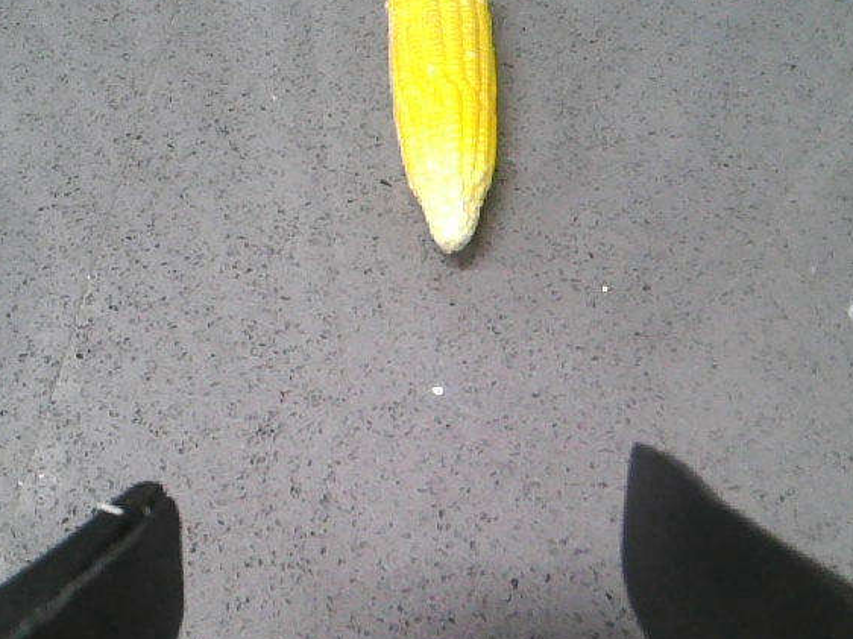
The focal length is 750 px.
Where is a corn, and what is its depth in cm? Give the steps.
Location: (439, 20)
Opposite edges: (395, 116), (495, 114)
Size in pixels = √((495 - 395)² + (116 - 114)²) = 100 px
Actual size ≈ 4.4 cm
Distance = focal length × actual size / size in pixels = 750 × 4.4 / 100 = 33.0 cm
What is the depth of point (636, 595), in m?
0.114
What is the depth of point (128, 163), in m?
0.357
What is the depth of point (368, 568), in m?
0.254
